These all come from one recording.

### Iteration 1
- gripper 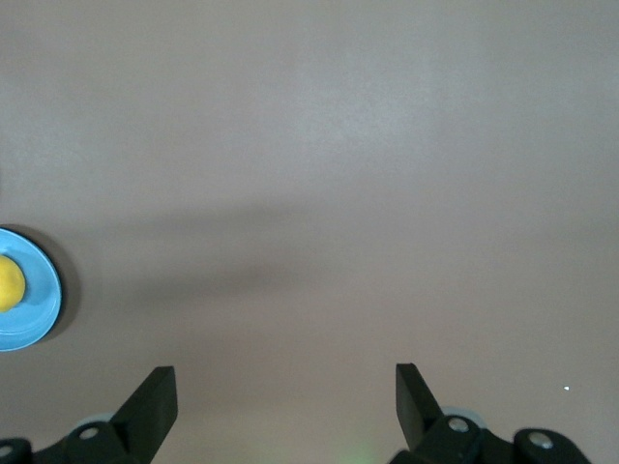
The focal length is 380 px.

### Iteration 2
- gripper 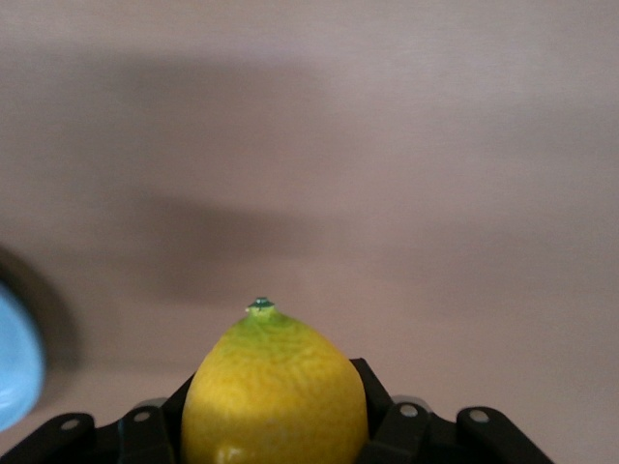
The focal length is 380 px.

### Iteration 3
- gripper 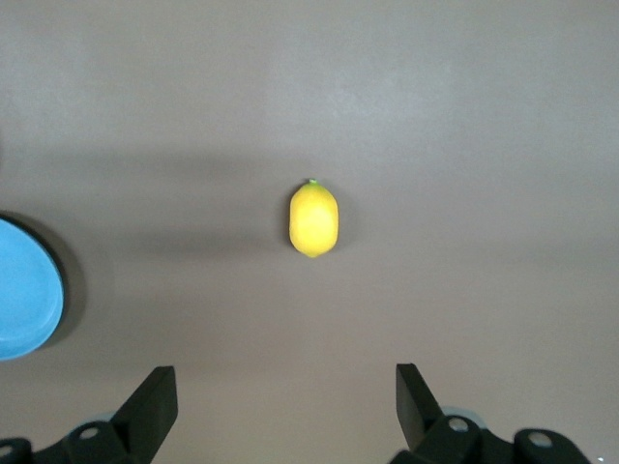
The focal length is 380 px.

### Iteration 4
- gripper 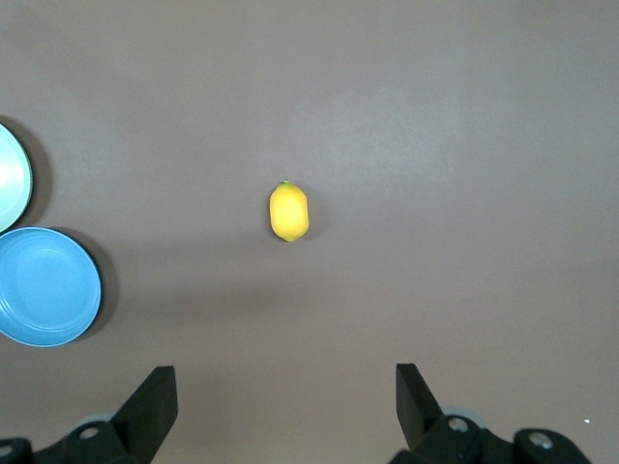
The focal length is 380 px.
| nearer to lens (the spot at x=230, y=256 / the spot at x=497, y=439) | the spot at x=497, y=439 |
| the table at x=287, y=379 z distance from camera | 636 millimetres |
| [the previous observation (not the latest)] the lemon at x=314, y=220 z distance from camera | 421 millimetres |
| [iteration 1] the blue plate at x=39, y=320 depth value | 581 millimetres |
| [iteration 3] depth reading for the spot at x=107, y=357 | 517 millimetres |
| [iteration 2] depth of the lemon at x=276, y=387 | 102 millimetres |
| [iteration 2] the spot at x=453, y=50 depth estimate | 234 millimetres |
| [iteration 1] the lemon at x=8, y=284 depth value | 530 millimetres |
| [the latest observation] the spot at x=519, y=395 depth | 637 millimetres |
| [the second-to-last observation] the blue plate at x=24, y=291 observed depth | 476 millimetres |
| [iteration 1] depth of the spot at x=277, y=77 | 532 millimetres |
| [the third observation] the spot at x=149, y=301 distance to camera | 498 millimetres |
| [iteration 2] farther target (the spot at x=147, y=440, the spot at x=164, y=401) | the spot at x=164, y=401 |
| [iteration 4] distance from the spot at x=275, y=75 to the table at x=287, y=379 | 496 millimetres |
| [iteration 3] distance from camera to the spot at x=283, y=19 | 419 millimetres |
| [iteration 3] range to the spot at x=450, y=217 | 488 millimetres |
